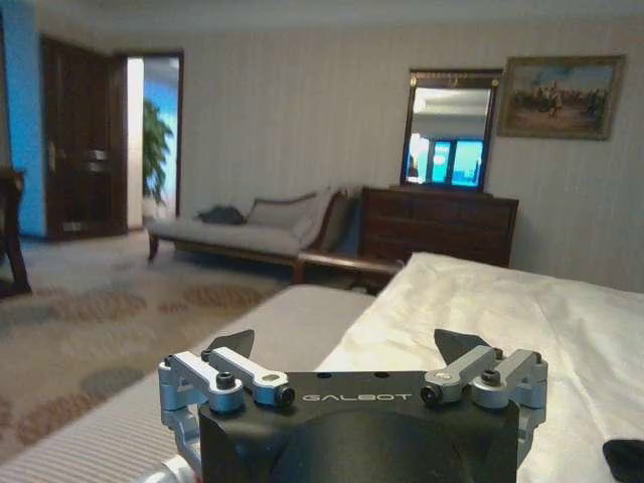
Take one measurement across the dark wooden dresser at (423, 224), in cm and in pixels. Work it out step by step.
True size ≈ 109.9 cm
Opposite edges: (362, 221), (512, 230)
Size in the image = sqrt((512 - 362)^2 + (230 - 221)^2) = 150 px
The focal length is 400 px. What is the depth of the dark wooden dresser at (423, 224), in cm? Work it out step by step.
Depth = focal length * true size / size in the image = 400 * 109.9 / 150 = 293.1 cm
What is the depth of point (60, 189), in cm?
385.0
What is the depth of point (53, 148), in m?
3.73
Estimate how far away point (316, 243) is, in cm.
302.7
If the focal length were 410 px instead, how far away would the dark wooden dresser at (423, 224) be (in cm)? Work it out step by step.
Depth = focal length * true size / size in the image = 410 * 109.9 / 150 = 300.4 cm
